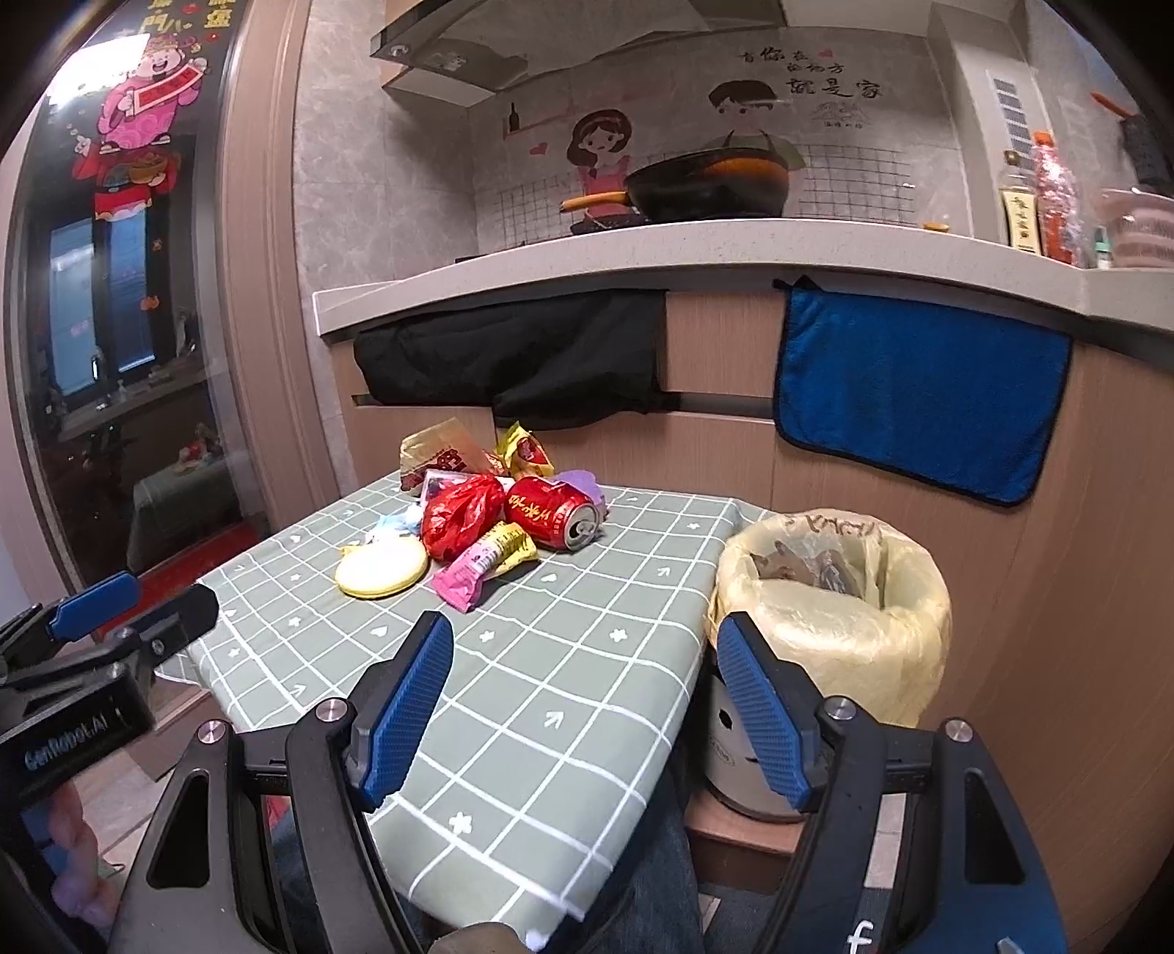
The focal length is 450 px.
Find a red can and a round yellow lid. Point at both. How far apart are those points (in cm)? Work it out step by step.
Red can: at (552, 522), depth ≈ 45.9 cm
Round yellow lid: at (382, 569), depth ≈ 43.7 cm
Gap in the image plane ≈ 18.7 cm
Depth gap = 45.9 - 43.7 = 2.2 cm
Total distance = sqrt(gap in the image plane^2 + depth gap^2) = sqrt(18.7^2 + 2.2^2) = 18.8 cm
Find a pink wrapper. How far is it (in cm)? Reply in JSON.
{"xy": [470, 577], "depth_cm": 39.6}
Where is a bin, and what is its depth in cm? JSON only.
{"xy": [837, 624], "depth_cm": 29.0}
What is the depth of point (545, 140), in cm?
98.2
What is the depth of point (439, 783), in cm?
22.5
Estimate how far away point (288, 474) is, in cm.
87.9
